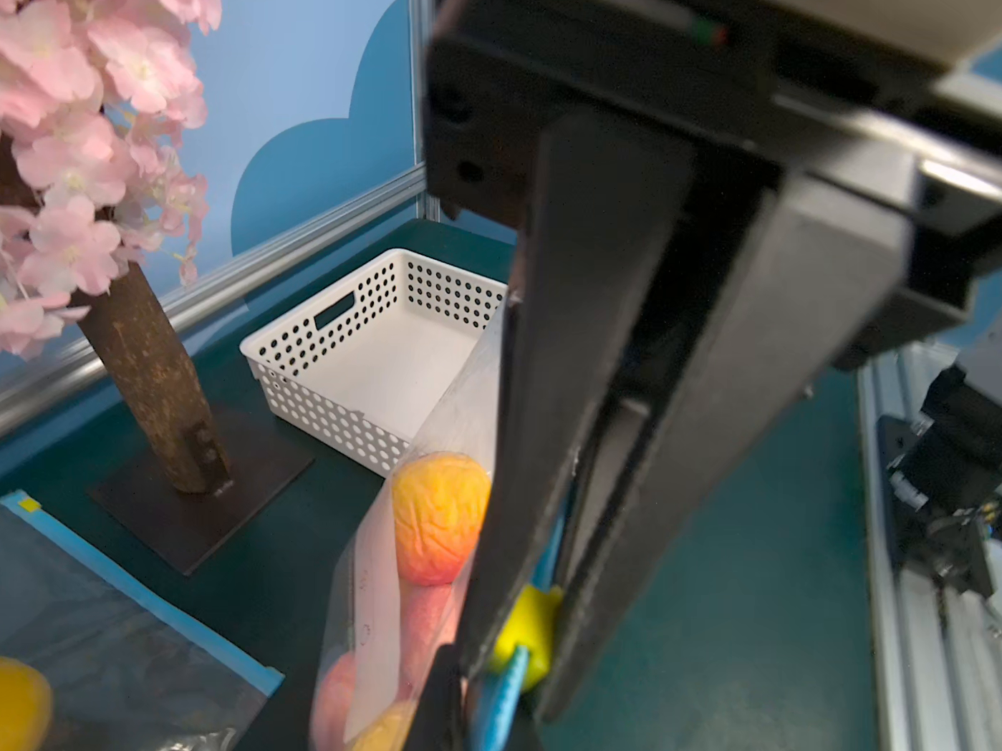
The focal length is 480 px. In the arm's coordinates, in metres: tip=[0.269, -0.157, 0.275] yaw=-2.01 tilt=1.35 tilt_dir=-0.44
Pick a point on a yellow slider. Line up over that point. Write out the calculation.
Yellow slider: at (526, 624)
Where the gripper would land: (471, 645)
Error right in the image: about 0.010 m
Error up in the image: about -0.002 m
Image right, in the arm's axes = (cos(yaw), sin(yaw)) = (cos(-2.01), sin(-2.01)) = (-0.425, -0.905)
Image up, in the arm's axes = (-sin(yaw), cos(yaw)) = (0.905, -0.425)
Move = error right * image right + error up * image up = 0.010 * (-0.425, -0.905) + (-0.002) * (0.905, -0.425) = (-0.006, -0.008) m
New position = tip + move = (0.269, -0.157) + (-0.006, -0.008) = (0.263, -0.165) m
Distance to move = sqrt((-0.006)^2 + (-0.008)^2) = 0.010 m
Lined up before moving (within 0.02 m)? 0.010 < 0.02, so yes
